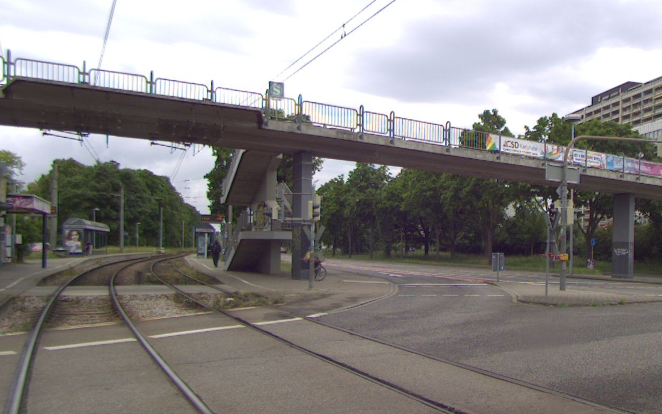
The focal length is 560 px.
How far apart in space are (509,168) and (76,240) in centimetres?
3606

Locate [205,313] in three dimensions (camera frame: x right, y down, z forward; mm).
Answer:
(-2638, 2192, 12245)

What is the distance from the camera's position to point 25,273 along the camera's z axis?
23.0 meters

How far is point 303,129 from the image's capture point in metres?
22.3

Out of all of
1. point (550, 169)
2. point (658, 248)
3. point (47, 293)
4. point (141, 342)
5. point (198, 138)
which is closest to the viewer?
point (141, 342)

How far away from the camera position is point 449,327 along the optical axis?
977 cm

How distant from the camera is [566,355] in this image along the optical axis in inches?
290

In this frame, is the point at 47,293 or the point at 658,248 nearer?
the point at 47,293

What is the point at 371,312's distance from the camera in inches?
487

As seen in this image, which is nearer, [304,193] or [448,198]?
[304,193]

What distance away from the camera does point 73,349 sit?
8.27 m

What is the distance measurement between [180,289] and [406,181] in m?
54.1

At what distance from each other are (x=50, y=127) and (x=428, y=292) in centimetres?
1383

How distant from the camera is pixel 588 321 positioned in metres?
10.1

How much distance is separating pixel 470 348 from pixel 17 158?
3531 inches

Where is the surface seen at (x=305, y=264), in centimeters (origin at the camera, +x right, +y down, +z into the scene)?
(-98, 231, 2350)

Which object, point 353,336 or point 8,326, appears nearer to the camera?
point 353,336

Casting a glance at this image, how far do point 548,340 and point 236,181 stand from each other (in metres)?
23.3

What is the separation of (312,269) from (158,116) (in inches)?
311

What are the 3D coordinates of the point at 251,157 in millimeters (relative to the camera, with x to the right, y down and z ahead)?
(-3741, -2257, 28107)

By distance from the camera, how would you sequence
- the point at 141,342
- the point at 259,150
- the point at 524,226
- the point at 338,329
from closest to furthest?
1. the point at 141,342
2. the point at 338,329
3. the point at 259,150
4. the point at 524,226

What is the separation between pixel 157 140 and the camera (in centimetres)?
2279

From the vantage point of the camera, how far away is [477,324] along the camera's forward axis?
10162 mm
